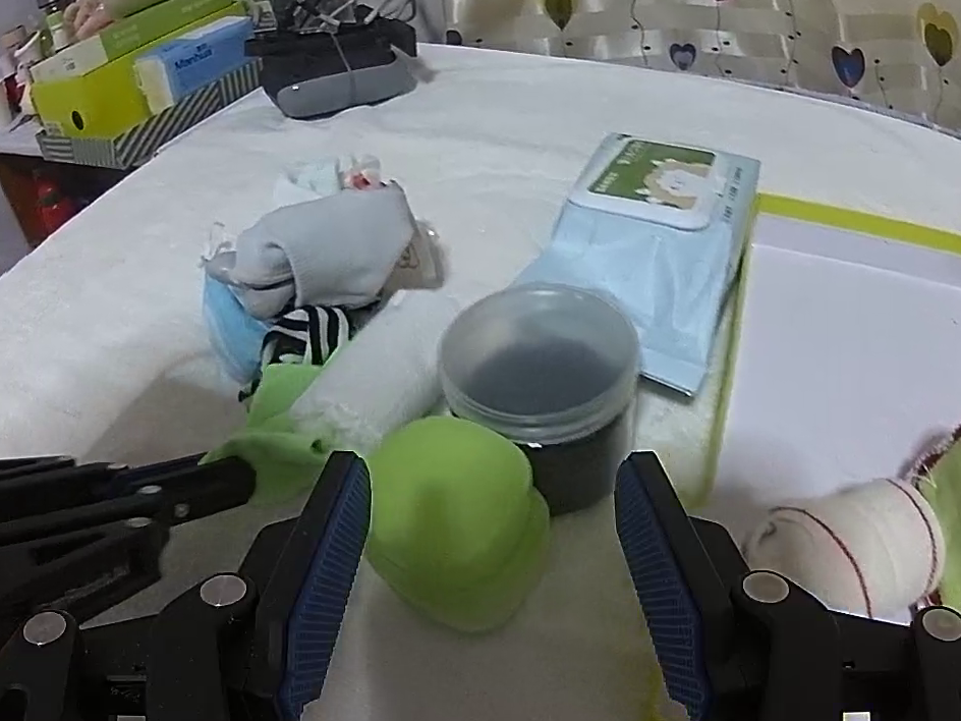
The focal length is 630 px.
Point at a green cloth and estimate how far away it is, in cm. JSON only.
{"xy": [459, 516], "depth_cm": 16.7}
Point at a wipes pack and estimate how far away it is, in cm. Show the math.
Pixel: (652, 227)
Edges: (555, 227), (731, 279)
Apparent size = sqrt((731 - 555)^2 + (279 - 227)^2) = 184 px
True size: about 7.6 cm
Distance = focal length * true size / apparent size = 630 * 7.6 / 184 = 26.0 cm
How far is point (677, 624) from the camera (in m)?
0.078
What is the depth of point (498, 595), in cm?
17.6
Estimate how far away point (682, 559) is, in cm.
8.5
